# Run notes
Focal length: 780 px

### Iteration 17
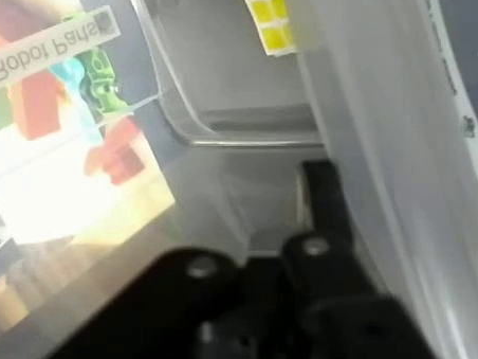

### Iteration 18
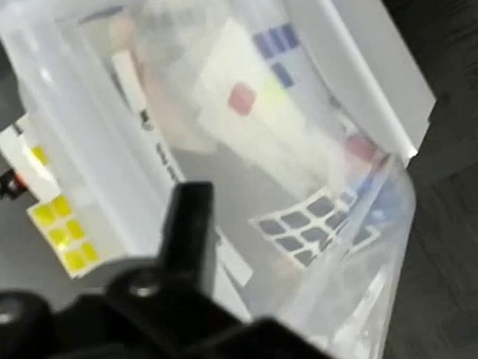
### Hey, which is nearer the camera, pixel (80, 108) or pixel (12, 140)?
pixel (80, 108)

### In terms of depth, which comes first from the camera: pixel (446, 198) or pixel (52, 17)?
pixel (52, 17)

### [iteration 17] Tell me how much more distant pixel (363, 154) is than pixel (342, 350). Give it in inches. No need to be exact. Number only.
2

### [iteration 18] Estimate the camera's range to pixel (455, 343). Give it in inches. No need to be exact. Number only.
62

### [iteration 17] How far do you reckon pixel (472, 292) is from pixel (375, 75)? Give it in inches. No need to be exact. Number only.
2

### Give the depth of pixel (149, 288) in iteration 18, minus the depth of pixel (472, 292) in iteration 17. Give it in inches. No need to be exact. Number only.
-2

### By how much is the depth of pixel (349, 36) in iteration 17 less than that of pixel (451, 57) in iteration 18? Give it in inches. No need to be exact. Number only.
48

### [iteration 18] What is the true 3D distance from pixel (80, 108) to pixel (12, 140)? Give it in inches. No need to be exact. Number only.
12

